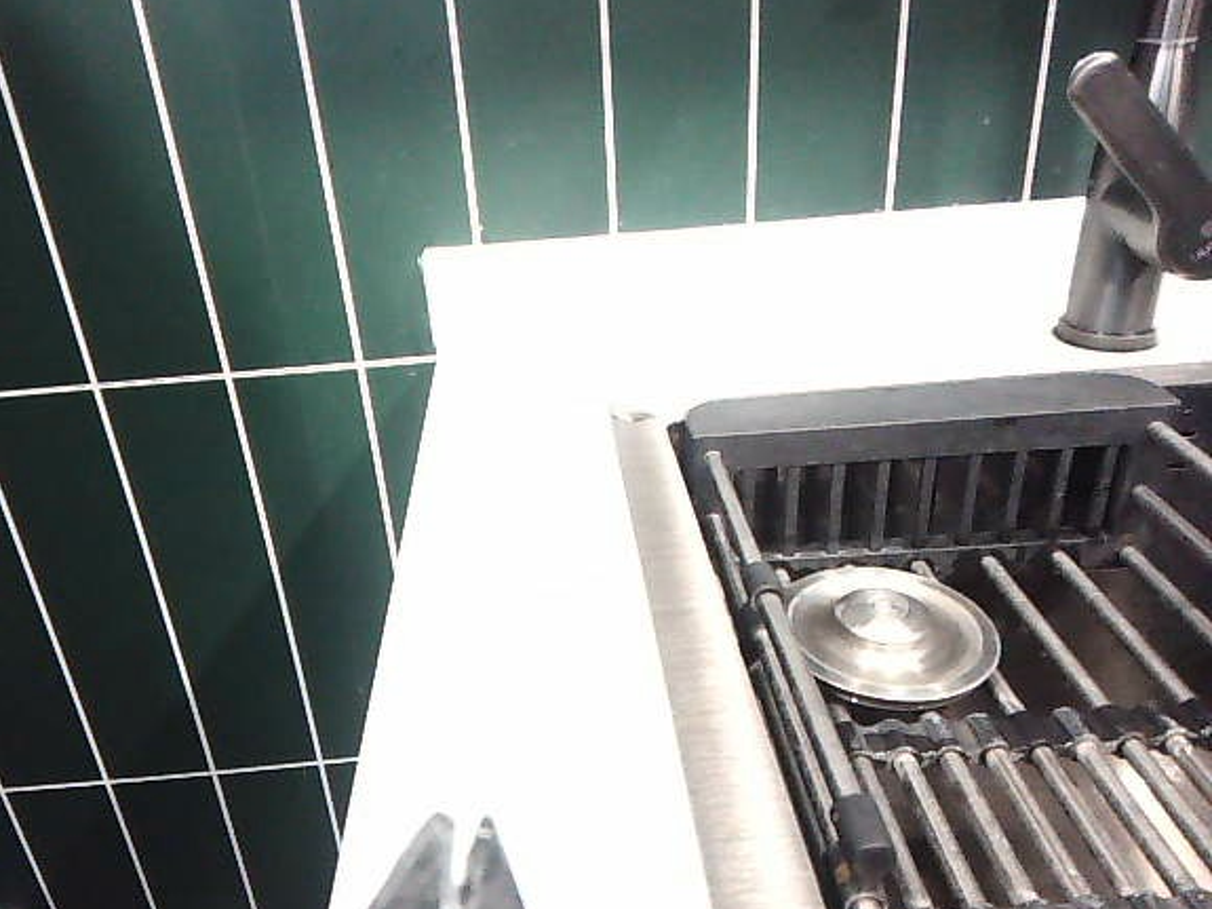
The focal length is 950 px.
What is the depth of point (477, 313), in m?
0.551
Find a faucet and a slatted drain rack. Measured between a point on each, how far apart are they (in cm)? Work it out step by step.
Faucet: pixel (1149, 195), depth ≈ 39.9 cm
Slatted drain rack: pixel (1023, 823), depth ≈ 31.4 cm
Difference in the image plane ≈ 24.8 cm
Depth difference = 39.9 − 31.4 = 8.5 cm
Total distance = √(difference in the image plane² + depth difference²) = √(24.8² + 8.5²) = 26.2 cm
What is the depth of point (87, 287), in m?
0.541
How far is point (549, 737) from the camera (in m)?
0.262
